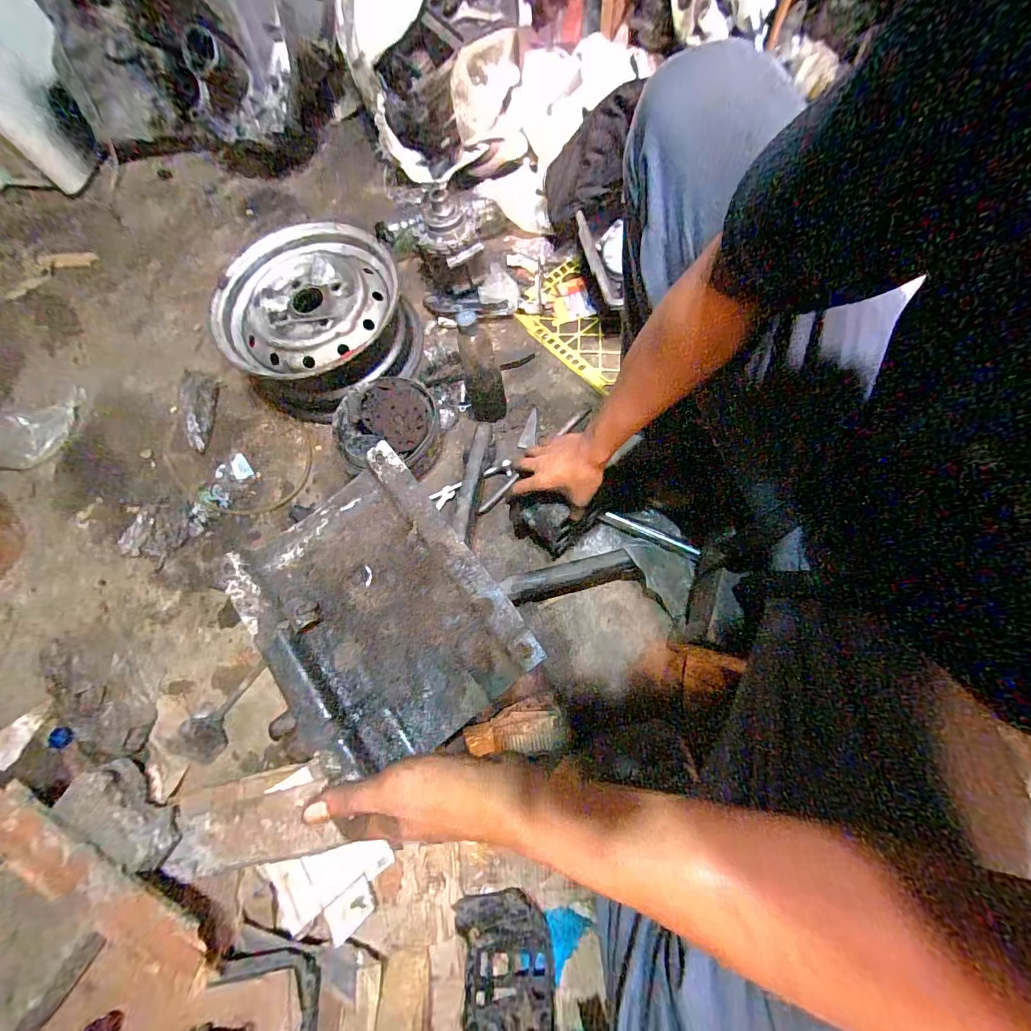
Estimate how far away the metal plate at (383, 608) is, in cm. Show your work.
Edge pixels: (296, 523), (453, 735)
Real span ≈ 21.2 cm
Span in the image = sqrt((453 - 296)^2 + (735 - 523)^2) = 264 px
Focal length ≈ 440 px
Distance from the camera = focal length * real span / span in the image = 440 * 21.2 / 264 = 35.3 cm
